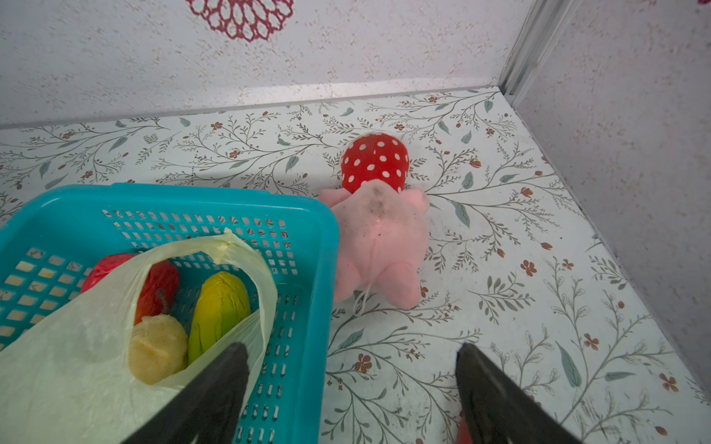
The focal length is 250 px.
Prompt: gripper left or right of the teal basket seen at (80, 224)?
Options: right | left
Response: right

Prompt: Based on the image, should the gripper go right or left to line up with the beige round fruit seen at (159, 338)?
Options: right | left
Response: left

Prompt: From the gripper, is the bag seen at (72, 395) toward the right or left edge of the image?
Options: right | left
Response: left

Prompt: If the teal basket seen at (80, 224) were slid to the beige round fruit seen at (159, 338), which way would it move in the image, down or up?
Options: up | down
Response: down

